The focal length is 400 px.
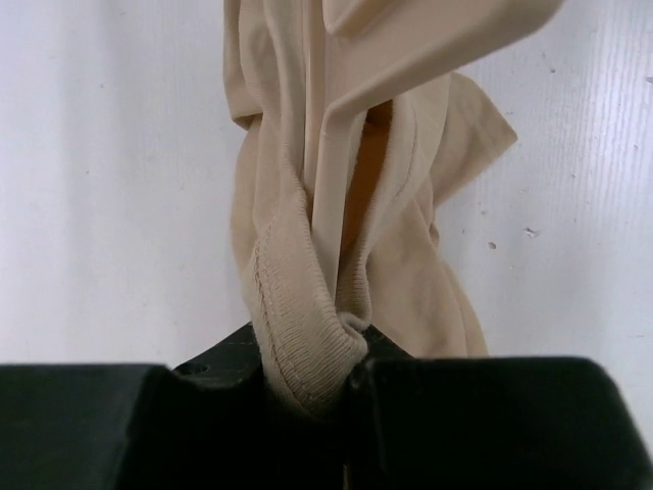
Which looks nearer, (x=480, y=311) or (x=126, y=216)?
(x=480, y=311)

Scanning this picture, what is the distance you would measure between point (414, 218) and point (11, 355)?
1.386 ft

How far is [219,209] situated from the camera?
334 millimetres

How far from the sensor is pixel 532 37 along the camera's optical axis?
10.64 inches

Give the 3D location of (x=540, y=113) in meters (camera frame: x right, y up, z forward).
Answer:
(0.146, 0.095, 0.274)

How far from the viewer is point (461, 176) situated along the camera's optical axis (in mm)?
286

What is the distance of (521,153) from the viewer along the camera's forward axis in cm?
27.9

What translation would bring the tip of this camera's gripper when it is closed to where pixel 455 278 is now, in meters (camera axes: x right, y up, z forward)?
(0.099, -0.004, 0.146)

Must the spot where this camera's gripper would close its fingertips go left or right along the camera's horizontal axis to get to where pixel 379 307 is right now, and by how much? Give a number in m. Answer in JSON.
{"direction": "right", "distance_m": 0.039}

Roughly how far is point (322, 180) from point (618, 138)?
0.270 meters

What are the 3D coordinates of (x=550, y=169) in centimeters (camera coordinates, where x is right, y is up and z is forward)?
(15.4, 5.6, 27.7)

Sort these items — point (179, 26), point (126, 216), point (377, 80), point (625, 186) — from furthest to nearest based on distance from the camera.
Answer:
point (126, 216) → point (179, 26) → point (625, 186) → point (377, 80)

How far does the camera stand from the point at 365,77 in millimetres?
77

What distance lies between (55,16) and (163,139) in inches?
5.91

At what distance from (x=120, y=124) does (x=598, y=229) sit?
0.388 m

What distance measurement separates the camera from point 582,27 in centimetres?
26.3

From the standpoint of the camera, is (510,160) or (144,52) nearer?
(510,160)

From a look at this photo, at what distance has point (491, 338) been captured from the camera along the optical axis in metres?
0.298

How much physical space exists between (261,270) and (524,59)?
0.896ft

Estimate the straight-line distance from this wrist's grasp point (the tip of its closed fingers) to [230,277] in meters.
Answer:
0.205

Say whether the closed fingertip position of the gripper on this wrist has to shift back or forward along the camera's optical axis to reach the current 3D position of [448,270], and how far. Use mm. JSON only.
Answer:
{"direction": "forward", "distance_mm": 146}

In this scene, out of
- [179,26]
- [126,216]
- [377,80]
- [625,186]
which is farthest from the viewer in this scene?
[126,216]

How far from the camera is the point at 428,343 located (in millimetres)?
276

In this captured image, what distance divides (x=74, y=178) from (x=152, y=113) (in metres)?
0.099

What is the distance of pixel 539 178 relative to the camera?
279 mm

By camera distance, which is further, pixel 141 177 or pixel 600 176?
pixel 141 177

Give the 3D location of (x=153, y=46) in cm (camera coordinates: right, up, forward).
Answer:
(-14.8, 17.1, 33.2)
